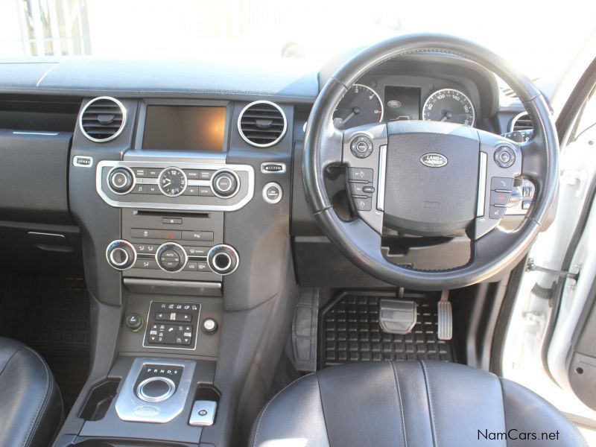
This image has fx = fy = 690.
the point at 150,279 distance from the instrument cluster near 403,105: 1.9 feet
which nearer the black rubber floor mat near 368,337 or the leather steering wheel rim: the leather steering wheel rim
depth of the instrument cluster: 4.3 feet
